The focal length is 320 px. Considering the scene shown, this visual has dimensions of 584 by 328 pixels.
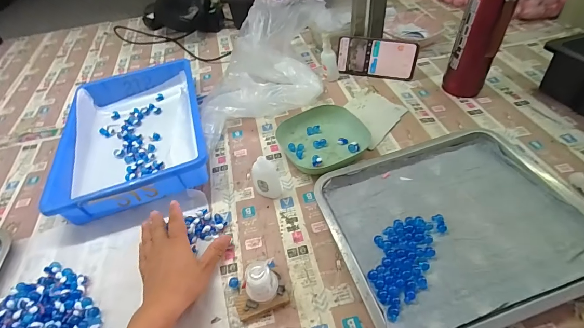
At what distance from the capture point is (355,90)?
2.158ft

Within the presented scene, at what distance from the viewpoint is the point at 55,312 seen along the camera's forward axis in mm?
391

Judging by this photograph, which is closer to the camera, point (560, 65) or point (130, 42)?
point (560, 65)

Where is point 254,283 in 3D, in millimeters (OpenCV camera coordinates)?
(-41, 133, 351)

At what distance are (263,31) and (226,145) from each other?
0.256 meters

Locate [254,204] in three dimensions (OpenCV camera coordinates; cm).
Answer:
(-5.8, 6.3, 49.0)

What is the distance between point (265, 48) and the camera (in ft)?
2.166

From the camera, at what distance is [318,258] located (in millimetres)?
417

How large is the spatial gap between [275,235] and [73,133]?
435 millimetres

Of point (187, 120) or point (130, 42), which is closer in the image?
point (187, 120)

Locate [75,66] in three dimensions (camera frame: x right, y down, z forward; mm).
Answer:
(-610, -275, 891)

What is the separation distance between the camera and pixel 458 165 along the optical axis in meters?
0.486

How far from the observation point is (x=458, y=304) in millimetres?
356

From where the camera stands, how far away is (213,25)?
36.44 inches

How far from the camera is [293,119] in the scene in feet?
1.923

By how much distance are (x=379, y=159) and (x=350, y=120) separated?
0.346ft

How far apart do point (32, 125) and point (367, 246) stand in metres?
0.758

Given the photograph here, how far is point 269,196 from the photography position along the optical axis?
49.4 centimetres

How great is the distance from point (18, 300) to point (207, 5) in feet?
2.782

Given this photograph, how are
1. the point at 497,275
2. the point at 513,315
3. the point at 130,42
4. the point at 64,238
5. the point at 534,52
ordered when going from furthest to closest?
the point at 130,42 > the point at 534,52 > the point at 64,238 > the point at 497,275 > the point at 513,315

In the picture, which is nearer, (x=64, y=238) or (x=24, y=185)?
(x=64, y=238)

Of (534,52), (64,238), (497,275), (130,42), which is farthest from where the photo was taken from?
(130,42)

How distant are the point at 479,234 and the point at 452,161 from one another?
0.411 ft
